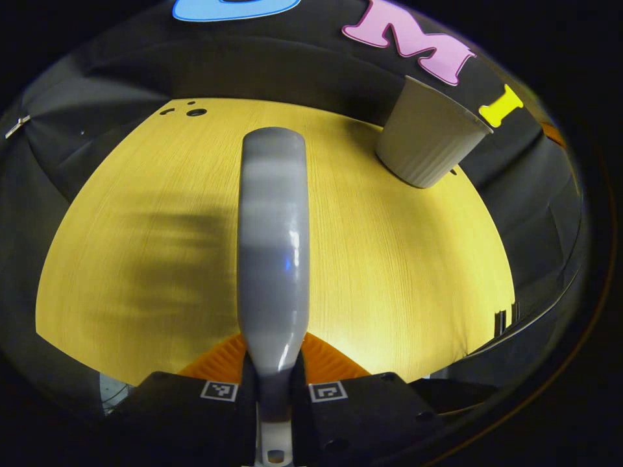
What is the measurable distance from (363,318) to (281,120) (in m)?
0.47

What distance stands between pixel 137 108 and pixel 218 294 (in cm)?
62.3

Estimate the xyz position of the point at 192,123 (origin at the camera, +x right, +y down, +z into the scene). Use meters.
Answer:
(-0.248, -0.282, 0.341)

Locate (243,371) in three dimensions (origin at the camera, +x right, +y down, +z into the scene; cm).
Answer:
(-3.1, 8.1, 7.9)

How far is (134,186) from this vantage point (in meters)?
0.23

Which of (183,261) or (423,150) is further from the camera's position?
(423,150)

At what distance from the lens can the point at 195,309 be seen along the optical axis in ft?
0.58

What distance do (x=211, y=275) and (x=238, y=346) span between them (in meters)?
0.12

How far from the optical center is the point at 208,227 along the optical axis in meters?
0.23

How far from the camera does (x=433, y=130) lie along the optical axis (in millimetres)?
280

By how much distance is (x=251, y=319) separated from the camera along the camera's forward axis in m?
0.10

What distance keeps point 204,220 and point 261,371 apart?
0.21m

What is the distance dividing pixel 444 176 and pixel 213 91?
697 millimetres

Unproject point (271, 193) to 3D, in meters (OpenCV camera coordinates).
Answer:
(-0.021, -0.025, 0.110)

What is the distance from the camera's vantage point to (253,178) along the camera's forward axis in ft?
0.36

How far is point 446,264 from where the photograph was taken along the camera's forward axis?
1.029ft

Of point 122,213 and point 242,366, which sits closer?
point 242,366

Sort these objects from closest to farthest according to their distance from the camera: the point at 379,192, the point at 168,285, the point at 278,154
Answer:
the point at 278,154 < the point at 168,285 < the point at 379,192

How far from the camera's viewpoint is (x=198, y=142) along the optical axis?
0.31 metres

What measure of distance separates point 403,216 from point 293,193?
285mm

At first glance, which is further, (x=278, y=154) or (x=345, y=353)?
(x=345, y=353)

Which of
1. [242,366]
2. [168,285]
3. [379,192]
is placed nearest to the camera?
[242,366]

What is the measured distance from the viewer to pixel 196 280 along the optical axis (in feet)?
0.64
